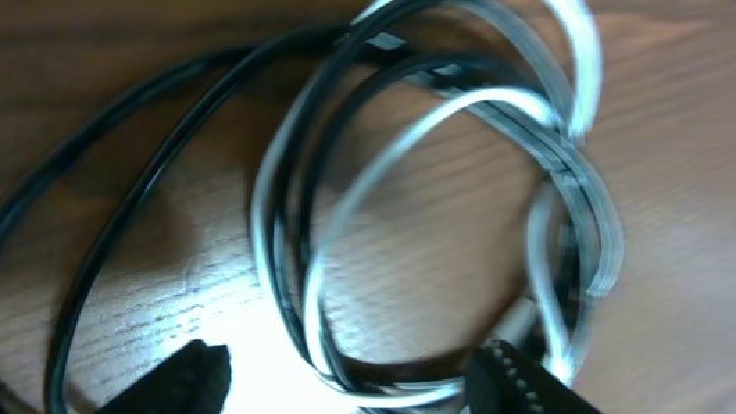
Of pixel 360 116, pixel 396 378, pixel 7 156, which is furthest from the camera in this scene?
pixel 396 378

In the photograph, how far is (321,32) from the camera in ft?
0.373

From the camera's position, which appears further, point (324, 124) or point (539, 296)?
point (539, 296)

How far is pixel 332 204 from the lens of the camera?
126 millimetres

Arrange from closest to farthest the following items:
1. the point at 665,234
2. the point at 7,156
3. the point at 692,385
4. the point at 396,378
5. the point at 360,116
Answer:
1. the point at 7,156
2. the point at 360,116
3. the point at 396,378
4. the point at 665,234
5. the point at 692,385

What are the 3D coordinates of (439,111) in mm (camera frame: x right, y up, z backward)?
(20, 27, -128)

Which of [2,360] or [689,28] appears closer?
[2,360]

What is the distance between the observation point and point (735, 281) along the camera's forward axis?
0.686 ft

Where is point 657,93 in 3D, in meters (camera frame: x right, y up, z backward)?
(0.103, 0.040, -0.164)

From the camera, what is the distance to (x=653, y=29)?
0.156 m

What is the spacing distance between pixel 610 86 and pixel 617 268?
0.229 ft

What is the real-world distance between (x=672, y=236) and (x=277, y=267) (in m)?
0.161

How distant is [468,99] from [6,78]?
0.359 feet

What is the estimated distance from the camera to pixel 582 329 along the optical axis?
0.172 m

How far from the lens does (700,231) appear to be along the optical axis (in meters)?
0.191

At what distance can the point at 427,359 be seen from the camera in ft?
0.499

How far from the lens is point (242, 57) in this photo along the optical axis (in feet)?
0.355

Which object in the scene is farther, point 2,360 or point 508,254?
point 508,254

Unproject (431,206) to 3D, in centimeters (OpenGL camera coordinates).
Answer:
(1.9, 0.0, -13.9)

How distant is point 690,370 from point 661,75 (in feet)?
0.459

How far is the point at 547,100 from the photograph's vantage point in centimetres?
14.3

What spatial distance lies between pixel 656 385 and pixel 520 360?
16.8 cm

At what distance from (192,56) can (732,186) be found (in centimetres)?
21.4
